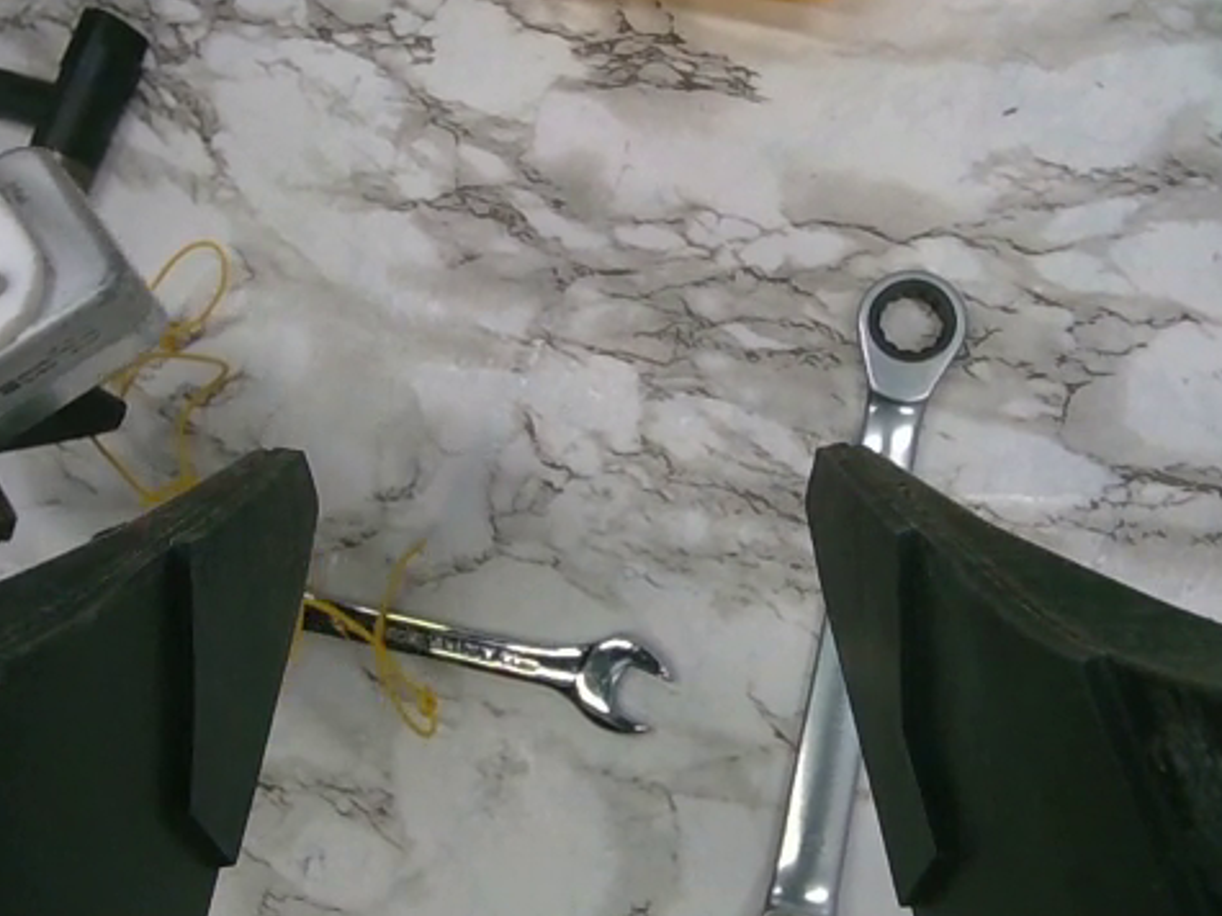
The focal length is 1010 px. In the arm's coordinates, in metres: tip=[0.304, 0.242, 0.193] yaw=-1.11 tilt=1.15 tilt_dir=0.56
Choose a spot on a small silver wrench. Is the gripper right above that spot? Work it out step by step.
Small silver wrench: at (824, 832)
Going straight down, the gripper lands at: (698, 547)
Offset right in the picture ≈ 0.034 m
Offset up in the picture ≈ -0.080 m
Picture right, in the arm's axes = (cos(yaw), sin(yaw)) = (cos(-1.11), sin(-1.11)) = (0.445, -0.896)
Picture up, in the arm's axes = (-sin(yaw), cos(yaw)) = (0.896, 0.445)
Move = offset right × picture right + offset up × picture up = 0.034 × (0.445, -0.896) + (-0.080) × (0.896, 0.445) = (-0.057, -0.066) m
Goal = tip + move = (0.304, 0.242) + (-0.057, -0.066) = (0.247, 0.176) m
Distance to move = √((-0.057)² + (-0.066)²) = 0.087 m
Lined up (within 0.02 m)? 0.087 ≥ 0.02, so no
